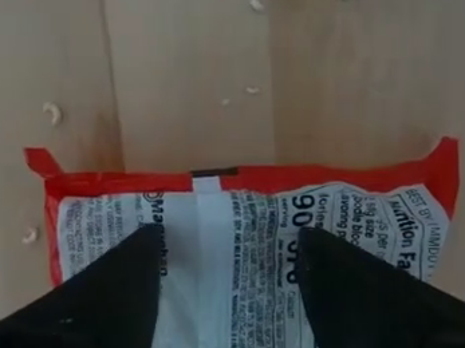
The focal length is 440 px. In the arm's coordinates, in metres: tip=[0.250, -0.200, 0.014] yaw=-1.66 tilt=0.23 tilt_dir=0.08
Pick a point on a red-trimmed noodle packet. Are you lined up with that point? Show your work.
Red-trimmed noodle packet: pixel (367, 216)
Going straight down, the gripper lands at: (236, 249)
Gap right in the image: about 0.032 m
Gap up in the image: about 0.009 m
Image right, in the arm's axes = (cos(yaw), sin(yaw)) = (cos(-1.66), sin(-1.66)) = (-0.089, -0.996)
Image up, in the arm's axes = (-sin(yaw), cos(yaw)) = (0.996, -0.089)
Move = gap right * image right + gap up * image up = 0.032 * (-0.089, -0.996) + 0.009 * (0.996, -0.089) = (0.006, -0.033) m
New position = tip + move = (0.250, -0.200) + (0.006, -0.033) = (0.256, -0.233) m
Distance to move = sqrt(0.006^2 + (-0.033)^2) = 0.034 m
Lined up (within 0.02 m)? 0.034 >= 0.02, so no
